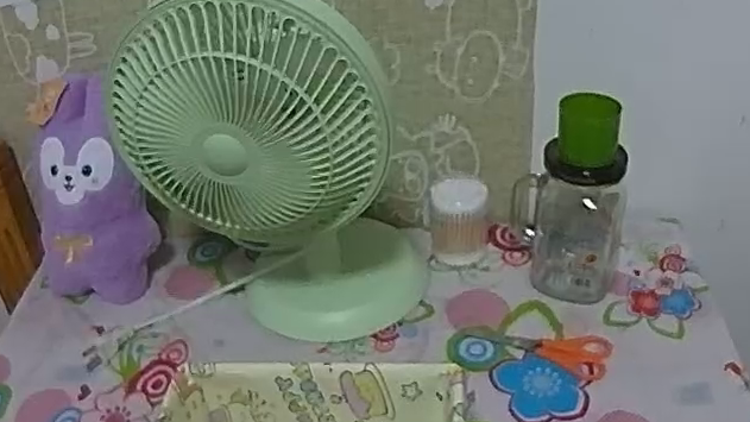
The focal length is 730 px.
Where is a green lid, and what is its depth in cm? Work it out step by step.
Position in the image: (590, 115)
Opposite edges: (587, 168), (590, 93)
Span in pixels = sqrt((590 - 587)^2 + (168 - 93)^2) = 75 px
True span ≈ 6.3 cm
Distance from the camera = focal length * true span / span in pixels = 730 * 6.3 / 75 = 61.3 cm
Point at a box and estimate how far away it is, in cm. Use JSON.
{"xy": [220, 410], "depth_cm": 48.9}
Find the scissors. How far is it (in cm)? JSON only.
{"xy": [584, 357], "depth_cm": 61.7}
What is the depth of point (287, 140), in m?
0.47
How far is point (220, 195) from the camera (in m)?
0.50
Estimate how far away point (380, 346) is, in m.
0.63
